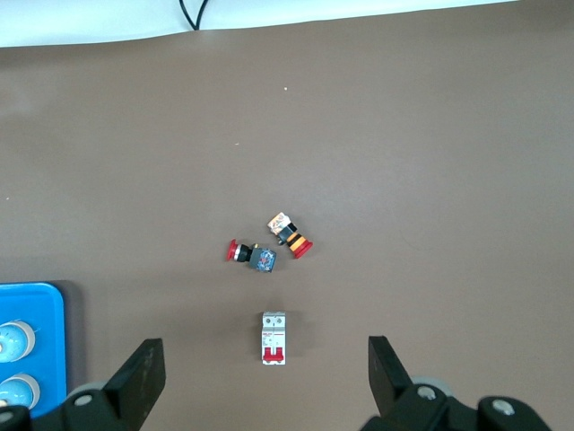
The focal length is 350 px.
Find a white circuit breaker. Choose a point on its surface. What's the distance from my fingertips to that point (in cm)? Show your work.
Where the fingertips would meet: at (266, 343), depth ≈ 16.4 cm
White circuit breaker: at (273, 338), depth ≈ 52.7 cm
Forward = object depth - fingertip depth = 52.7 - 16.4 = 36.3 cm
Right of the fingertips ≈ -1.2 cm
Down from the fingertips ≈ 12.4 cm
Distance = √(forward² + right² + down²) = √(36.3² + (-1.2)² + 12.4²) = 38.4 cm
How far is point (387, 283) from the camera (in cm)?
59.4
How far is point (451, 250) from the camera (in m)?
0.596
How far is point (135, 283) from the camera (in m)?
0.590
